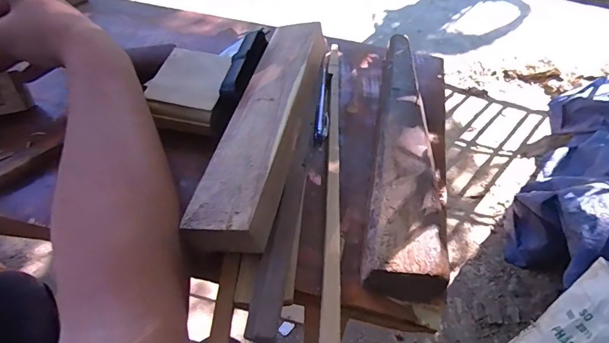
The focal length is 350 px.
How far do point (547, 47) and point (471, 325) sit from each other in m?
1.752

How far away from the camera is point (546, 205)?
972 mm

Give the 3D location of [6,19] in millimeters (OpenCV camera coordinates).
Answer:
(-255, -130, 318)

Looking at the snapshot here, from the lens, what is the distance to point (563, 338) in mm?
645

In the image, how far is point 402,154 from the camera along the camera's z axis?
31.2cm

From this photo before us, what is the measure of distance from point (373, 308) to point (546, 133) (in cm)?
185.6

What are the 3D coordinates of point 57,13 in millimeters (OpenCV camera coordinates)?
(-219, -141, 328)

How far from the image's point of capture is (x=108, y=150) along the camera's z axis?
260 mm

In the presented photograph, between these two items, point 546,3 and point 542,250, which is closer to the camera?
point 542,250

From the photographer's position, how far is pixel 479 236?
1.321 meters

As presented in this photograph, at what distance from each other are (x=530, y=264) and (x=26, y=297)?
1.342 metres

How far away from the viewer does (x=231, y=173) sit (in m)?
0.288

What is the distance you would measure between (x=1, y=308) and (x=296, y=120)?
1.824ft

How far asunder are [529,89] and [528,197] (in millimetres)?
1177

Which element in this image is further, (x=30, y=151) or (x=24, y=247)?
(x=24, y=247)

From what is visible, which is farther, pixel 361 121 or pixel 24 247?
pixel 24 247

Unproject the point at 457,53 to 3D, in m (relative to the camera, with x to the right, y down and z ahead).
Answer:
(0.939, -0.720, 2.103)

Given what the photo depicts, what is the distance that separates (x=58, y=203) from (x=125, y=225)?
56 mm

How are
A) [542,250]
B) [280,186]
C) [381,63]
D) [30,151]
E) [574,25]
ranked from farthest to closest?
1. [574,25]
2. [542,250]
3. [381,63]
4. [30,151]
5. [280,186]

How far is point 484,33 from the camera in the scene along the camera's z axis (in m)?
2.139

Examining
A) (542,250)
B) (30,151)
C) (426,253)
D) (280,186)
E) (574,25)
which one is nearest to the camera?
(426,253)

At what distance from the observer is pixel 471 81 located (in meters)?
1.979

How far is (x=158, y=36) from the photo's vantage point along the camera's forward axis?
1.699 ft
